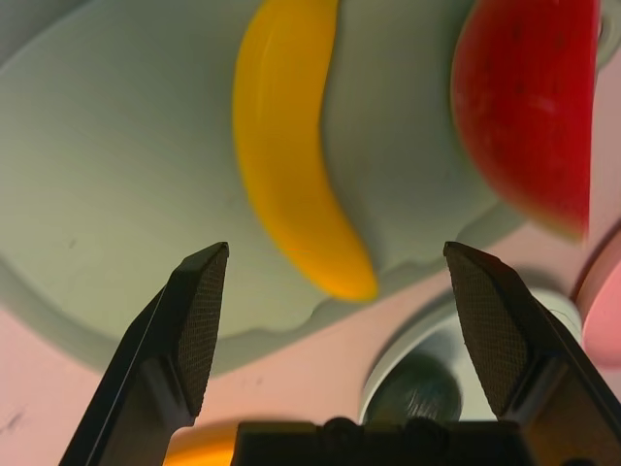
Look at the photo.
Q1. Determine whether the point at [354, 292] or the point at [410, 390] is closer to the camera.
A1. the point at [354, 292]

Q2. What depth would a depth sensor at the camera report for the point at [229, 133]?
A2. around 17.6 centimetres

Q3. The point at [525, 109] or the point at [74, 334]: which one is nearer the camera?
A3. the point at [525, 109]

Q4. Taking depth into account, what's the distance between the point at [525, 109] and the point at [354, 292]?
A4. around 11.8 centimetres

